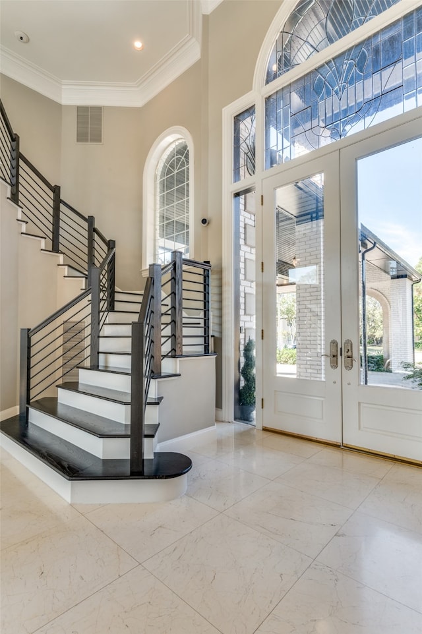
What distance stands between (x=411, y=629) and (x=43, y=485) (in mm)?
2314

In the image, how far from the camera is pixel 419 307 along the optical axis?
2629 mm

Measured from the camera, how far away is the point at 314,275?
3.25 metres

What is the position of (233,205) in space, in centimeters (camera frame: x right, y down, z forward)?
(29, -143, 403)

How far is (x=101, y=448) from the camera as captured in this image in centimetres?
234

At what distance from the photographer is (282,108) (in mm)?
3559

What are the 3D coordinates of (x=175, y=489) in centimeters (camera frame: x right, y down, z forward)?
(-24, 117, 212)

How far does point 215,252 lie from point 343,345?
1988 millimetres

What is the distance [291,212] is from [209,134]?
1.85m

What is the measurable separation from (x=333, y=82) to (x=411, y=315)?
2425mm

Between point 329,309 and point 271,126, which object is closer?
point 329,309

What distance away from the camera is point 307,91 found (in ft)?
11.0

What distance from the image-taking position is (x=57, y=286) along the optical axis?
188 inches

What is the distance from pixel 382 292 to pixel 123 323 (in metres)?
2.98

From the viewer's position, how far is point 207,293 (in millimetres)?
3682

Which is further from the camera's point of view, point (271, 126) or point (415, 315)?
point (271, 126)

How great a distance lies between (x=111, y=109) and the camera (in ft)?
19.2

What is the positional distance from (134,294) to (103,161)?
9.37 ft

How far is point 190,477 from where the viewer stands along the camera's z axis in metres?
2.42

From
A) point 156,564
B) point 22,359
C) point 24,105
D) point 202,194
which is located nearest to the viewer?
point 156,564

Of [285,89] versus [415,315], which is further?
[285,89]

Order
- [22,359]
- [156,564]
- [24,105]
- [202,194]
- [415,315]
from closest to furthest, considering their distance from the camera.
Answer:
[156,564] < [415,315] < [22,359] < [202,194] < [24,105]

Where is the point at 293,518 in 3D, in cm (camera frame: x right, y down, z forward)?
(49, 121, 189)
